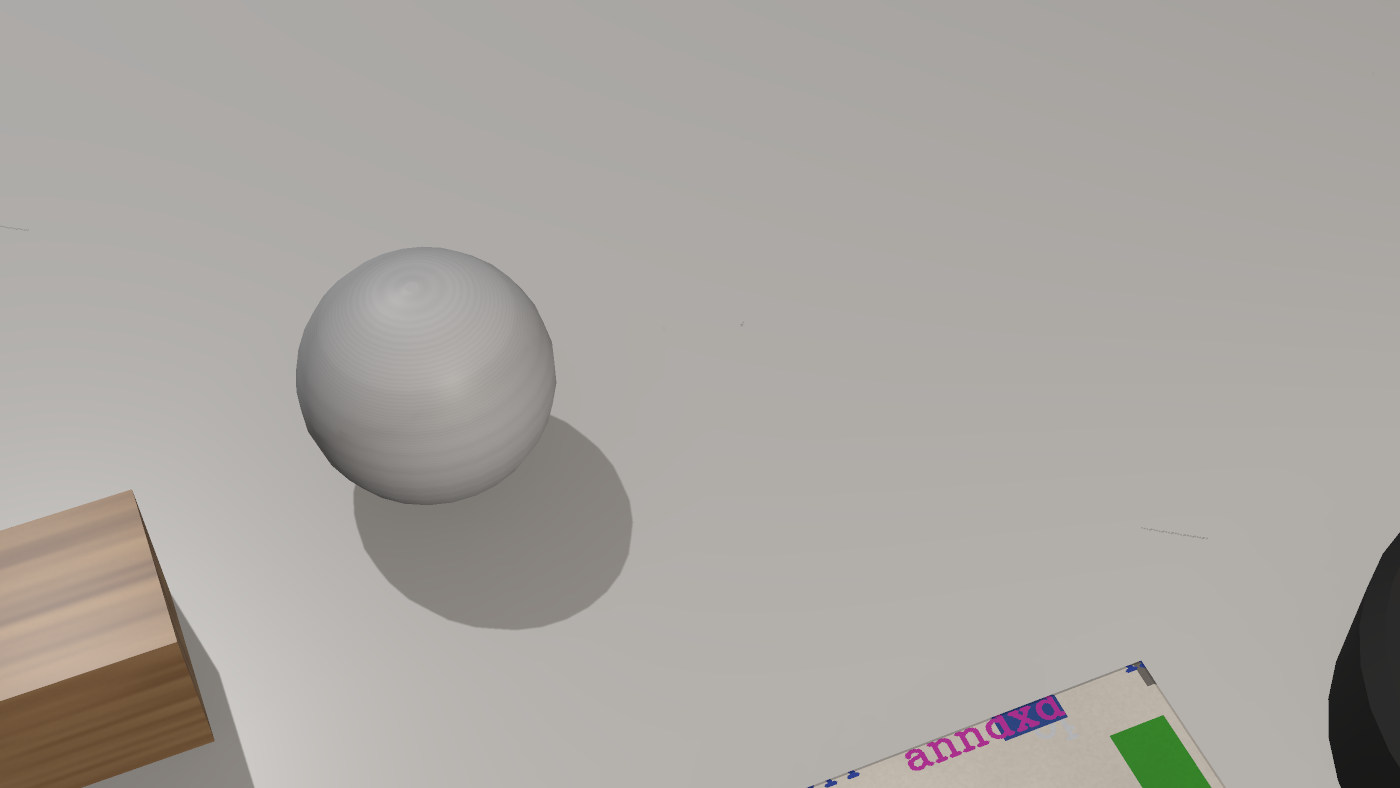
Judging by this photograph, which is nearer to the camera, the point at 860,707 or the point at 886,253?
the point at 860,707

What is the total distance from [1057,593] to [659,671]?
8.9 cm

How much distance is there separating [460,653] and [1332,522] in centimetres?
19.6

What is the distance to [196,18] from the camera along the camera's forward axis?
0.57 meters

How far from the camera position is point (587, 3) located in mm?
569

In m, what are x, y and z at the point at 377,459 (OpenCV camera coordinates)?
(-0.068, 0.014, 0.419)

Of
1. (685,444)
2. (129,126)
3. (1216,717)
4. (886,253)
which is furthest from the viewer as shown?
(129,126)

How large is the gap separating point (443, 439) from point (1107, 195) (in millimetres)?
197

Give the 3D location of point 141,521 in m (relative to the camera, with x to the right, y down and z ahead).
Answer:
(-0.113, 0.026, 0.403)

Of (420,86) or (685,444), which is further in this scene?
(420,86)

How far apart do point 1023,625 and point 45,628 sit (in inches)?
7.92

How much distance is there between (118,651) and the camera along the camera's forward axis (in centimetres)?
38.3

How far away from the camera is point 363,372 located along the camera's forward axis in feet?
1.35

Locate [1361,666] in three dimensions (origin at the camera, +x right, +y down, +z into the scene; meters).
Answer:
(0.128, 0.053, 0.384)

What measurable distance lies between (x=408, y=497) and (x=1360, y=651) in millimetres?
198

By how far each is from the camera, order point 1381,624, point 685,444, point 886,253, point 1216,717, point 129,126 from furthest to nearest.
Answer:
point 129,126 → point 886,253 → point 685,444 → point 1216,717 → point 1381,624

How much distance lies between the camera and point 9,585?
15.49 inches

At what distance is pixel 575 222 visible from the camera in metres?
0.51

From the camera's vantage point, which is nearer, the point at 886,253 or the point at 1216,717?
the point at 1216,717

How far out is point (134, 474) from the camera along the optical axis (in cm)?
45.9

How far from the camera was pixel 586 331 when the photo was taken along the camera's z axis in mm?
486

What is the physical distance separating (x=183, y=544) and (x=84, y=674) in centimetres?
6.8

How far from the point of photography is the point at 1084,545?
442 mm
